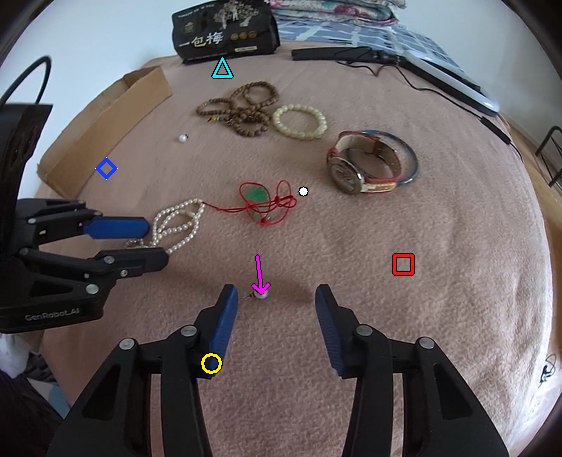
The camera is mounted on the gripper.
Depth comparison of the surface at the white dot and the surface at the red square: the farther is the surface at the white dot.
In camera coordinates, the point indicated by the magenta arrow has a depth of 0.128m.
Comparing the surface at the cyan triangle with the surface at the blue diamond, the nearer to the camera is the surface at the blue diamond.
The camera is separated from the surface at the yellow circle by 0.064m.
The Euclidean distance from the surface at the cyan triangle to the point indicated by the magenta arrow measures 0.409m.
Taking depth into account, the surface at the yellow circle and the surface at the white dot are 0.131m apart.
